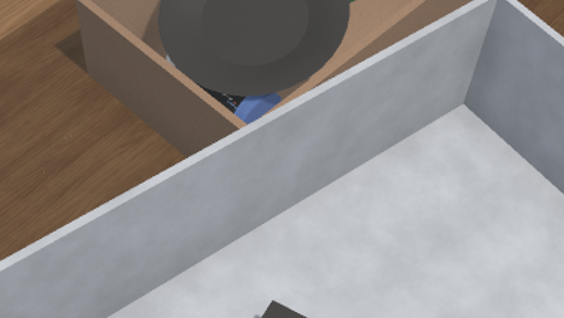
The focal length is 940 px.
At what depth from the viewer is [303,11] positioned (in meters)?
1.026

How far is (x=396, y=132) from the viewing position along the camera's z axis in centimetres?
101.8

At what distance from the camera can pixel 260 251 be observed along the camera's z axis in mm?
947

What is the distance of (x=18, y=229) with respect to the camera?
0.949 meters

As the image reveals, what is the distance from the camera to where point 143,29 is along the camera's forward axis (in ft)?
3.596

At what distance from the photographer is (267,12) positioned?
102.9cm

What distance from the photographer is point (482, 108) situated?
3.461ft

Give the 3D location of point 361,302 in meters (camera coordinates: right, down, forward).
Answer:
(0.077, 0.140, 0.919)

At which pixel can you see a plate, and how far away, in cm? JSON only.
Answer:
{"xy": [254, 14], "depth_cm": 102.9}

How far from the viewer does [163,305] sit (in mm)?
903
